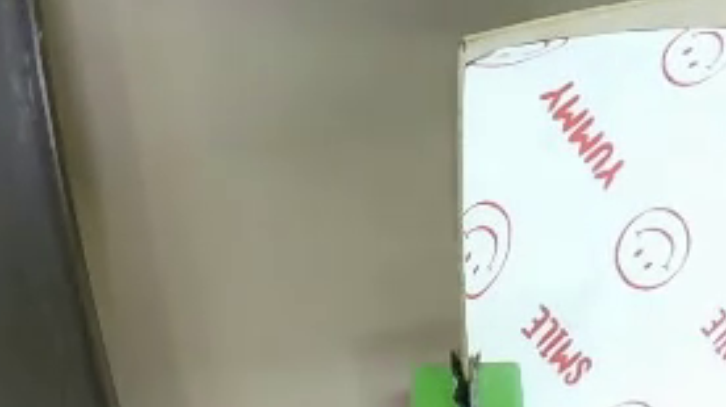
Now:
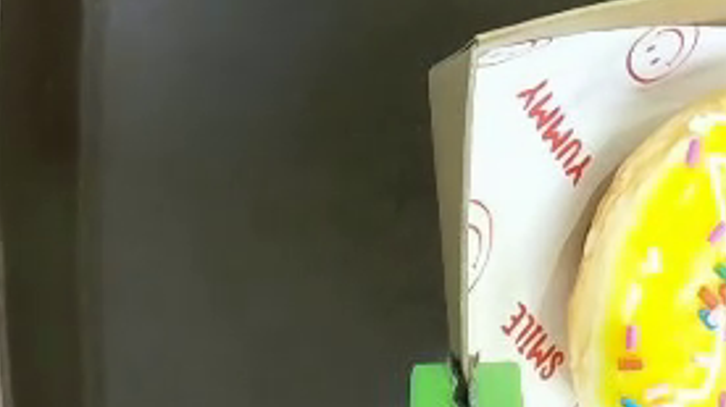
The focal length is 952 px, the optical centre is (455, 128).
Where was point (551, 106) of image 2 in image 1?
moved
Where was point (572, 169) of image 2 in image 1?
moved
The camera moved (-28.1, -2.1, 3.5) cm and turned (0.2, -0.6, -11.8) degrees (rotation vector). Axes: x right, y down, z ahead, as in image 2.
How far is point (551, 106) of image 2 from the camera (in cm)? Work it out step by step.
Match in image 1: it moved, so can't triangulate
Estimated depth ≈ 15.8 cm
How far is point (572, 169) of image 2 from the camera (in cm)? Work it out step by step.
Match in image 1: it moved, so can't triangulate
Estimated depth ≈ 16.1 cm
